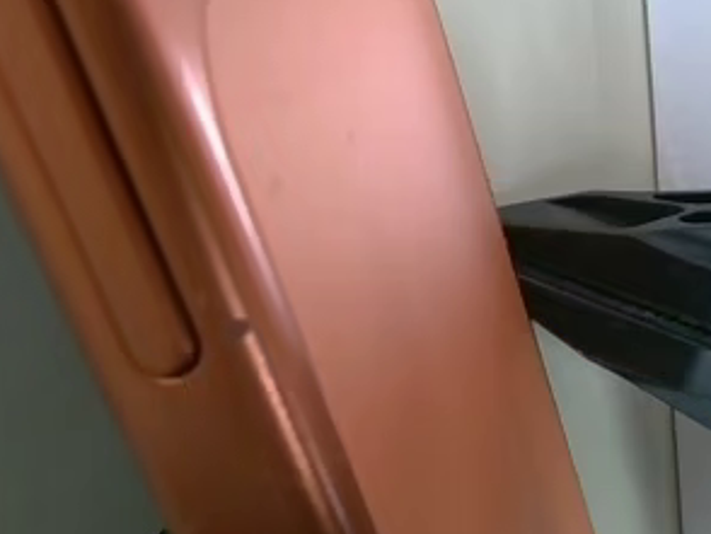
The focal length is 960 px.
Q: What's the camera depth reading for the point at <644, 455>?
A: ~17.5 cm
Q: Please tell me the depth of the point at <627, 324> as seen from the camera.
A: ~11.8 cm
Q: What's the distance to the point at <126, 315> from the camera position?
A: ~5.9 cm
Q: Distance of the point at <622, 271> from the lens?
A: ~11.6 cm
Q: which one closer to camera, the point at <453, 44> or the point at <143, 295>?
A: the point at <143, 295>
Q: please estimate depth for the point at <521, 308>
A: ~12.1 cm
